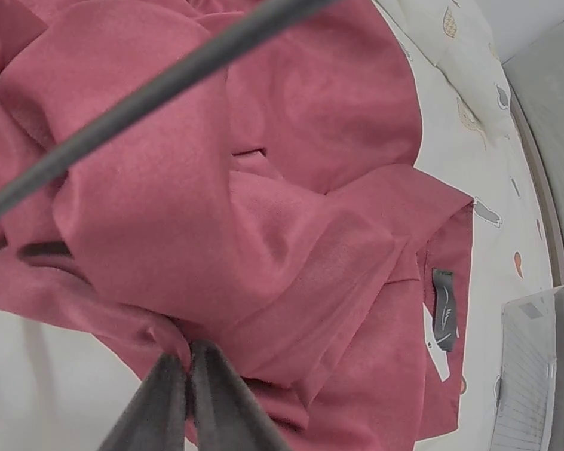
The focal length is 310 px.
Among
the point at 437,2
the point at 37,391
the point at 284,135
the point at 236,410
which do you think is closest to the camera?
the point at 236,410

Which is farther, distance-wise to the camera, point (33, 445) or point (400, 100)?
point (400, 100)

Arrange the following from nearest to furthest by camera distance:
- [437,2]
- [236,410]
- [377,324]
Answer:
[236,410], [377,324], [437,2]

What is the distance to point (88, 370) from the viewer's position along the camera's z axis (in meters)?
0.101

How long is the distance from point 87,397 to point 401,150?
0.718ft

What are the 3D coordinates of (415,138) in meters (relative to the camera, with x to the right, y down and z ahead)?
(0.091, -0.055, 0.203)

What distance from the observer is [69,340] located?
3.93 inches

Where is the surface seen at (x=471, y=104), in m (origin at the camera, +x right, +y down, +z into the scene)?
(0.301, -0.172, 0.440)

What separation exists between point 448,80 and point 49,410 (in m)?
0.565

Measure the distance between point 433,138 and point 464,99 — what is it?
0.673ft

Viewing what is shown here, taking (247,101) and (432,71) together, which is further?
(432,71)

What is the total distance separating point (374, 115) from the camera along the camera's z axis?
18.7cm

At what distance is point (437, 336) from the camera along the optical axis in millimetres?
183

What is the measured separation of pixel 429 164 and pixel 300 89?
17.0 cm

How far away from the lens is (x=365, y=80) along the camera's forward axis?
7.34 inches

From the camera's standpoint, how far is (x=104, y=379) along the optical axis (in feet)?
0.341

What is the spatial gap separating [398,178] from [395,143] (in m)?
0.023

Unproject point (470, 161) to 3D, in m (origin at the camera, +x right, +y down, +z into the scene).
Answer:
(0.236, -0.071, 0.367)

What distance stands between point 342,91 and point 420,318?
130mm

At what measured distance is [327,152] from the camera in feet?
0.583

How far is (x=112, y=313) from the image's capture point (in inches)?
3.23

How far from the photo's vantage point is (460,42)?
1.276ft

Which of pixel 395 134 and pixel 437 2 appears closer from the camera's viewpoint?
pixel 395 134
